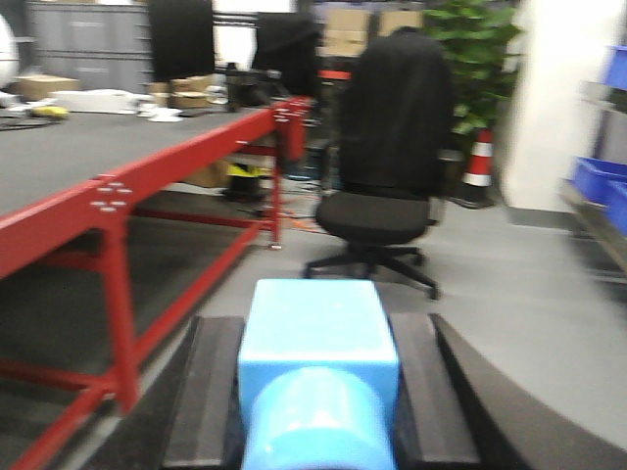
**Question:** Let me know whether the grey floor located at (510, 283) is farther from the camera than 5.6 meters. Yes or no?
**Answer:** No.

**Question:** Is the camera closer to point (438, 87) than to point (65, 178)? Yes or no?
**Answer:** No.

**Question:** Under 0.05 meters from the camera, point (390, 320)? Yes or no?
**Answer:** No.

